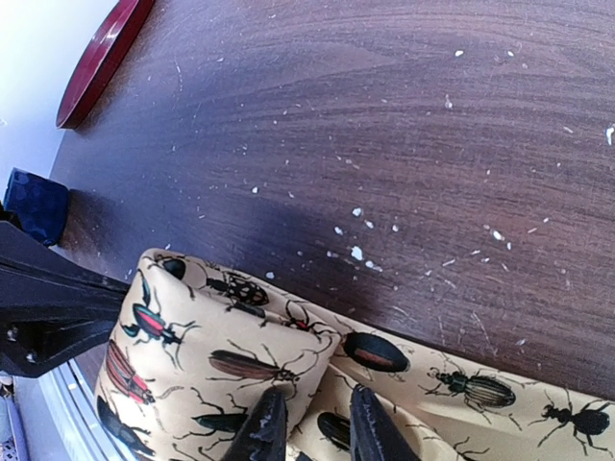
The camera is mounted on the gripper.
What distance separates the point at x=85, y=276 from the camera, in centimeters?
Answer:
11.0 cm
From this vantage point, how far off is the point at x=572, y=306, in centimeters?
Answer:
7.4 cm
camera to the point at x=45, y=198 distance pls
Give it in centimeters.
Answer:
30.2 cm
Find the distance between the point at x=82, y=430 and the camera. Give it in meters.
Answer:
0.217 m
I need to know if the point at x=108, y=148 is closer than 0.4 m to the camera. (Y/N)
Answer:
Y
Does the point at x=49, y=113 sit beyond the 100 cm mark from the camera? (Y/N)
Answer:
N
